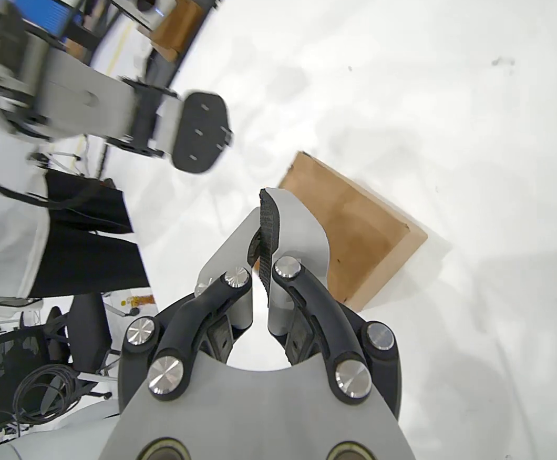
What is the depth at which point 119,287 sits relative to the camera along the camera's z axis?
76.8 cm

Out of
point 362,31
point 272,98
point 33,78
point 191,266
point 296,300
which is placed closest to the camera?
point 296,300

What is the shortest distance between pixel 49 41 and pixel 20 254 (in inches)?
24.84

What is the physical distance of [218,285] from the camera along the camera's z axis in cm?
8.6

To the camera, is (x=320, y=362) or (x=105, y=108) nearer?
(x=320, y=362)

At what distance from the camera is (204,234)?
33.4 centimetres

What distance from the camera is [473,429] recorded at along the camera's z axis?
16.5 cm

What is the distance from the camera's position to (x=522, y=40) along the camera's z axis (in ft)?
0.487

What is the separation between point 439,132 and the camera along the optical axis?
0.182 metres

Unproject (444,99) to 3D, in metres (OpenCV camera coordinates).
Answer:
(0.125, -0.098, 0.179)

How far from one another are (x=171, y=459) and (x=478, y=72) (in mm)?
256

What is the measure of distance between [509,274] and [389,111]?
14.6cm

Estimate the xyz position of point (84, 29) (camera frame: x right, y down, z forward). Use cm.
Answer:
(-15.2, -15.5, 16.7)

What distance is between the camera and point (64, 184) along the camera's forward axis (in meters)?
0.623

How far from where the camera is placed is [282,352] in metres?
0.255

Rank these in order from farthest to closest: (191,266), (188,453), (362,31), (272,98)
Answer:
(191,266)
(272,98)
(362,31)
(188,453)

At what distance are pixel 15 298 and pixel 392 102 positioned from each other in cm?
83.4

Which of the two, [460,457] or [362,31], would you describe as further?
[362,31]

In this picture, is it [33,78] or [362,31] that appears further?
[362,31]

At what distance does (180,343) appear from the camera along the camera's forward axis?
65 mm

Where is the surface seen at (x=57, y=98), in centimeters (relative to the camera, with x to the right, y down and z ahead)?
(-12.6, -7.3, 12.6)

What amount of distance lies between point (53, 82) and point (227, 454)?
0.183m

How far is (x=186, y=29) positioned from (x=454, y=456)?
1.472 m
